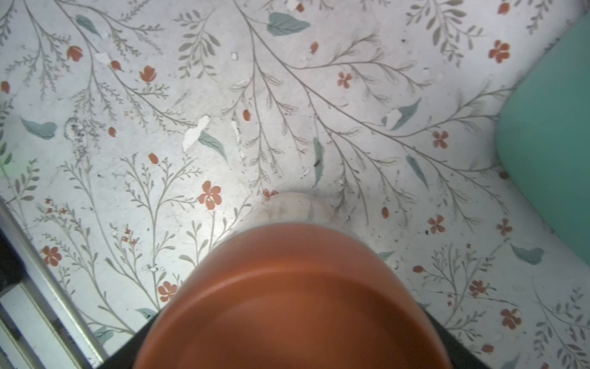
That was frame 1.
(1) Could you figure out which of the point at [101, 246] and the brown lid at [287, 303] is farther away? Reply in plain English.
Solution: The point at [101, 246] is more distant.
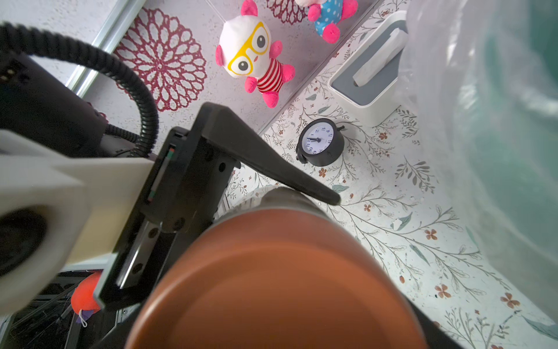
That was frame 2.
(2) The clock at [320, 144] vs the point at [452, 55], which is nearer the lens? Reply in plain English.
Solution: Should be the point at [452, 55].
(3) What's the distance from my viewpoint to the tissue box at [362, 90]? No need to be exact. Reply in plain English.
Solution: Approximately 14 inches.
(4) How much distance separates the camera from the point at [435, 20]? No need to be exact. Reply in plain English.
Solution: That's 3 inches.
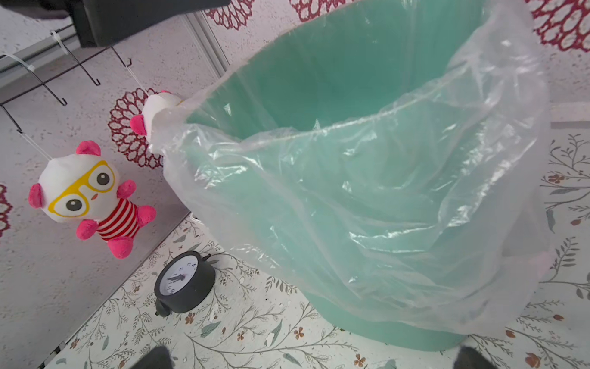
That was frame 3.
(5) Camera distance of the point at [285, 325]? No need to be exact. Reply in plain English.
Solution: Its depth is about 14 inches.
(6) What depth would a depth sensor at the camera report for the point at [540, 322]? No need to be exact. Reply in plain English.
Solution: Approximately 10 inches.
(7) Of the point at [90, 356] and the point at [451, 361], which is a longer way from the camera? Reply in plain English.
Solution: The point at [90, 356] is more distant.
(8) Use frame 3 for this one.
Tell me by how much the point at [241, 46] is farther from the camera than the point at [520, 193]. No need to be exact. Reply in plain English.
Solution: The point at [241, 46] is farther by 25 inches.
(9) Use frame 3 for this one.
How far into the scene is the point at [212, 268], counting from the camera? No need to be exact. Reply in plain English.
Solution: The camera is 20 inches from the point at [212, 268].
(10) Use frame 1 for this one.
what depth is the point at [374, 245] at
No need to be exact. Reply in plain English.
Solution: Close to 6 inches.
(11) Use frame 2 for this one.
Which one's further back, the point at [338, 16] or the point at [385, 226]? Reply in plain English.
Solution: The point at [338, 16], it's more distant.
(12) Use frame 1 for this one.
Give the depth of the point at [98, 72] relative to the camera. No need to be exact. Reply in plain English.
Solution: The point at [98, 72] sits about 6 inches away.
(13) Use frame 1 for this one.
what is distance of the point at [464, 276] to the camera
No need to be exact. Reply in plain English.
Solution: Estimated at 6 inches.
